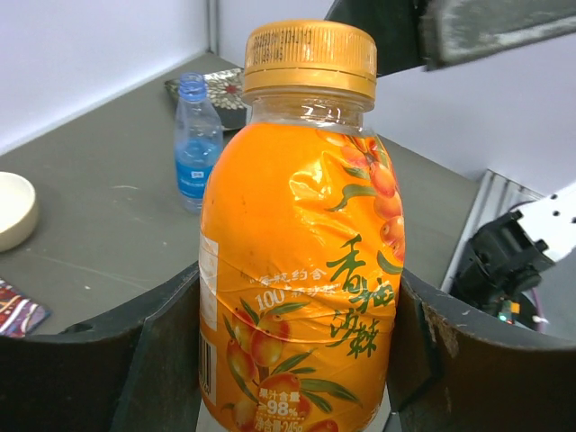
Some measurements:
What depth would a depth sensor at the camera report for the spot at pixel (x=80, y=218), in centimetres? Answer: 52.0 centimetres
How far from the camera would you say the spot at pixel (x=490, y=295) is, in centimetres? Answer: 47.4 centimetres
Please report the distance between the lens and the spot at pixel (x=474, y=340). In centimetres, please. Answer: 6.1 centimetres
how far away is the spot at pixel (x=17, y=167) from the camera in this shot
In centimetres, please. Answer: 56.1 centimetres
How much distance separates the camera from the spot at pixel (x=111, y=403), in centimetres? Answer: 6.5 centimetres
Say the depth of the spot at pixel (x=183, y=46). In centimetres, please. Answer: 83.3 centimetres
